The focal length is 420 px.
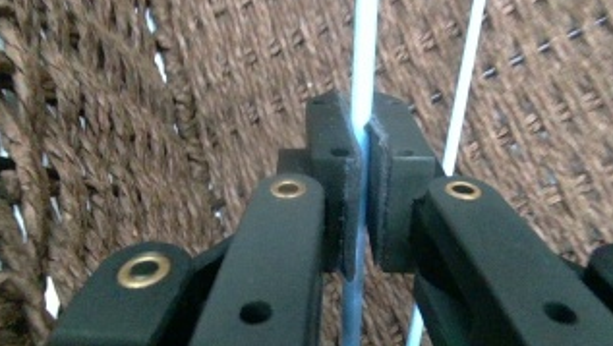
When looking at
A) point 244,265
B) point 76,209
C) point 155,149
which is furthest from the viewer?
point 155,149

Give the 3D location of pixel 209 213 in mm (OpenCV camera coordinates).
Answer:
(-38, 16, 168)

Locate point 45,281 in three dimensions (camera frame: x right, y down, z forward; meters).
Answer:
(-0.045, 0.019, 0.074)

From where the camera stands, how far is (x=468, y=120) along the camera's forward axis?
0.161 metres

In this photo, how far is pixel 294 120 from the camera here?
17.2cm

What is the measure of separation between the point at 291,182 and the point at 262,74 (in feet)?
0.344

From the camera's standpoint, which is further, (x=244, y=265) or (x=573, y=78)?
(x=573, y=78)

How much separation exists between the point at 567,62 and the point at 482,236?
0.130 metres

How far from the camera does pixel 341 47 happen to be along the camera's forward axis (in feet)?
0.567

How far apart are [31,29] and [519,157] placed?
0.158m

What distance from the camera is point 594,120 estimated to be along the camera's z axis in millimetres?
154

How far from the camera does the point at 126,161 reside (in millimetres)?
119

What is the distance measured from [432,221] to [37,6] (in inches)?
4.11

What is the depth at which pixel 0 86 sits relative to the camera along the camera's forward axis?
8.2 centimetres

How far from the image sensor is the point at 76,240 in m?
0.084

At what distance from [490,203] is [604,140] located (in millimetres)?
113

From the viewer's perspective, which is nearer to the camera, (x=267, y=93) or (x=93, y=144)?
(x=93, y=144)

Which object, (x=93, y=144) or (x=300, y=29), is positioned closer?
(x=93, y=144)

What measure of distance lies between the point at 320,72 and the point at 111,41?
7.7 cm

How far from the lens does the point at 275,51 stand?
17.7 cm

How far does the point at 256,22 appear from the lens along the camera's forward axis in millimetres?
180

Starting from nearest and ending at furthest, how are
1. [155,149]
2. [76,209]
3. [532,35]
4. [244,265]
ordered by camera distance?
[244,265] → [76,209] → [155,149] → [532,35]

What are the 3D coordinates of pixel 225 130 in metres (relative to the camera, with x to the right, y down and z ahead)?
(-0.033, -0.018, 0.175)
